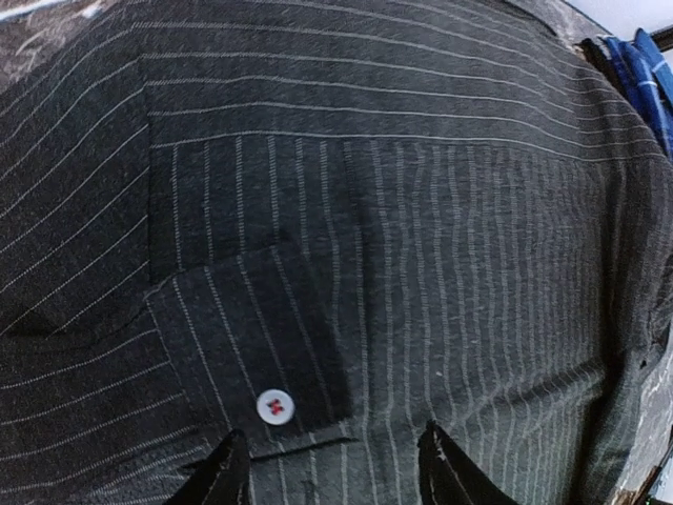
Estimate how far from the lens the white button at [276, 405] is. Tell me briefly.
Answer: That's 13.2 centimetres.
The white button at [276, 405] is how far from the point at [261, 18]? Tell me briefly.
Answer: I'd say 16.6 centimetres.
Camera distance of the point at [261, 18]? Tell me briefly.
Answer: 13.7 centimetres from the camera.
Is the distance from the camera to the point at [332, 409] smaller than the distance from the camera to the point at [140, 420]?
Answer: no
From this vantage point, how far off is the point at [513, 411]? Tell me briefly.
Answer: That's 18.7 centimetres.
